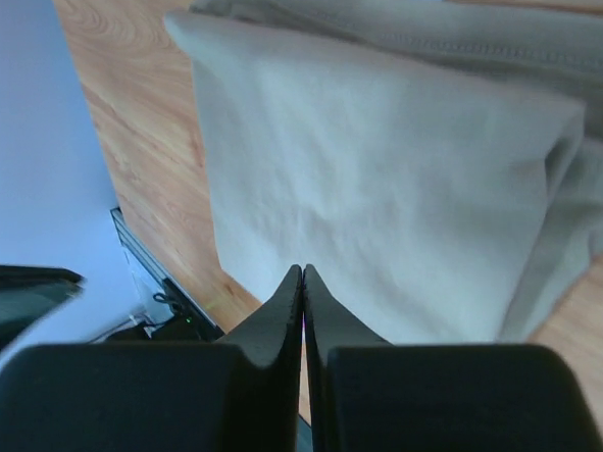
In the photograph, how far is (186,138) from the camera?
1.228ft

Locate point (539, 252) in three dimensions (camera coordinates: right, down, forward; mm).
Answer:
(89, 10, 145)

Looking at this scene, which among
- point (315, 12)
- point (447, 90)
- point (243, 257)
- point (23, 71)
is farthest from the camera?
point (23, 71)

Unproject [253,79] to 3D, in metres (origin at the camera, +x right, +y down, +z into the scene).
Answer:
(-0.023, -0.071, 0.190)

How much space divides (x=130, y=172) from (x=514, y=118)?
55.3cm

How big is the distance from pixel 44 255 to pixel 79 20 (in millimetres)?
434

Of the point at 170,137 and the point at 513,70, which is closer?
the point at 513,70

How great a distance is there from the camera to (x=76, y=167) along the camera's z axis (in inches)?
26.39

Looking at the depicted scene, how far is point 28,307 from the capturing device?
0.619ft

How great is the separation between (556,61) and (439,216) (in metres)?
0.07

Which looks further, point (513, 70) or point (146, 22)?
point (146, 22)

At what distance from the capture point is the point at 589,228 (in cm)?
13.5

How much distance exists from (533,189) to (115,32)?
16.61 inches

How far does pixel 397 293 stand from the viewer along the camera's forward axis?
0.623ft

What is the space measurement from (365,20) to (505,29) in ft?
0.21

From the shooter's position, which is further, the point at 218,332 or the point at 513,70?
the point at 218,332

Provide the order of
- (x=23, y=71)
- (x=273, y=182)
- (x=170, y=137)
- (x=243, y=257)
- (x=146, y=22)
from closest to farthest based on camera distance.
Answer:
(x=273, y=182)
(x=243, y=257)
(x=146, y=22)
(x=170, y=137)
(x=23, y=71)

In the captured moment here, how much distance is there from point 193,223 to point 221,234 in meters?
0.17

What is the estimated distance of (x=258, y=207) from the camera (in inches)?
9.81

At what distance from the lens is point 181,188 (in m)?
0.44

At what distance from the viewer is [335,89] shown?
0.15 m

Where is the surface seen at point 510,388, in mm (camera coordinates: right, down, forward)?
(17, 13, 32)

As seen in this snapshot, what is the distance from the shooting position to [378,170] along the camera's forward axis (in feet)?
0.55
